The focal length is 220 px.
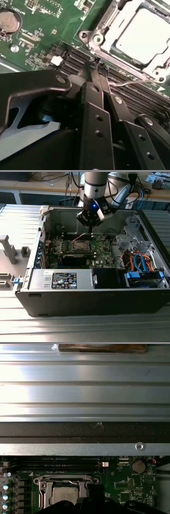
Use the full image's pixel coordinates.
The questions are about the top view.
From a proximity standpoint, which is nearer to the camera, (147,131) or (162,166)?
(162,166)

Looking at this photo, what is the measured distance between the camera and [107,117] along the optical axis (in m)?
0.099

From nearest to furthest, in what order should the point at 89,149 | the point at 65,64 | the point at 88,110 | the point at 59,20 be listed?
the point at 89,149, the point at 88,110, the point at 59,20, the point at 65,64

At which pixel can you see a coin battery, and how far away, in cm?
(8, 20), 19.3 cm

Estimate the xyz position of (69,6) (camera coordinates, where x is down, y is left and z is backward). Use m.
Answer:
(-0.070, 0.014, -0.192)

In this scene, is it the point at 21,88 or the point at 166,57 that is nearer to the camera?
the point at 21,88

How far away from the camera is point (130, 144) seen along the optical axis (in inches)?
3.54

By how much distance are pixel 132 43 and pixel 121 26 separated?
0.064 ft

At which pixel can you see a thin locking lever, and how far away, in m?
(123, 83), 0.231 m

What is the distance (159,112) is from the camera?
25.2 centimetres

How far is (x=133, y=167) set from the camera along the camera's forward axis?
8.2cm

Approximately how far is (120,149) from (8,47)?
165mm

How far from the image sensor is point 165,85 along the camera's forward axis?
235 mm

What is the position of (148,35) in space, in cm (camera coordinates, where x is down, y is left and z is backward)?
(-4.4, -5.7, -19.8)

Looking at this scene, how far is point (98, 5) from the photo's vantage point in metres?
0.192

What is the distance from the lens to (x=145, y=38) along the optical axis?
0.200 meters

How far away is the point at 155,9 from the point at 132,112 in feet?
0.379

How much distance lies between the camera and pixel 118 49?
0.673 feet

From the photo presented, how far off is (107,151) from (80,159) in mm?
12
